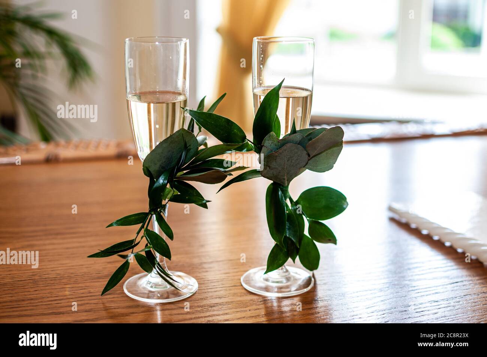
### Jaw opening for the sparkling wine at 155,117?
47 millimeters

### What's your best estimate of how long the champagne flute at 151,128 is?
211 millimeters

### Estimate the glass stem at 157,256's real width, not how big it looks in the image.
8 millimeters

### How long is the glass base at 278,281 in actual size?
62 millimeters

